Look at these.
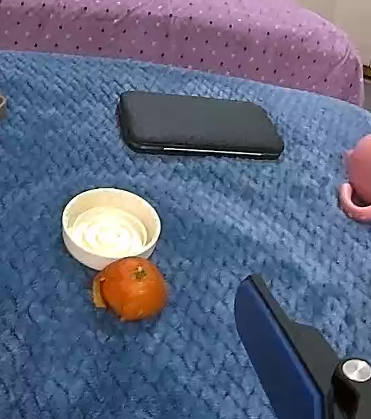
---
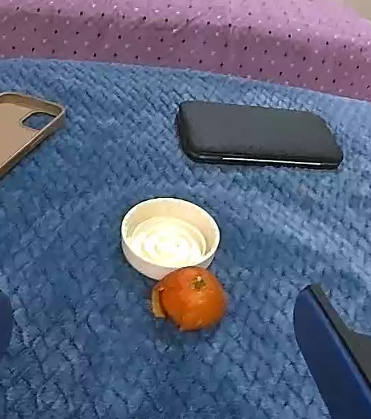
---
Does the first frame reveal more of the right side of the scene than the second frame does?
yes
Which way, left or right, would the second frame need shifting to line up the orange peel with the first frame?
left
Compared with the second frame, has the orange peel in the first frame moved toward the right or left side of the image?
left
